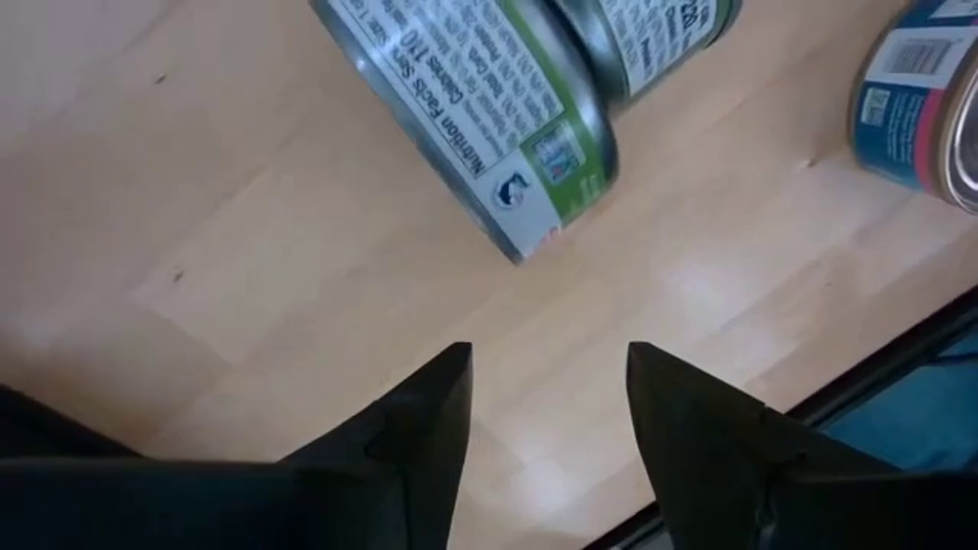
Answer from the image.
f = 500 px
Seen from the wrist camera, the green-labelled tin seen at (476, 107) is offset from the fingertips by 1.3 cm to the left.
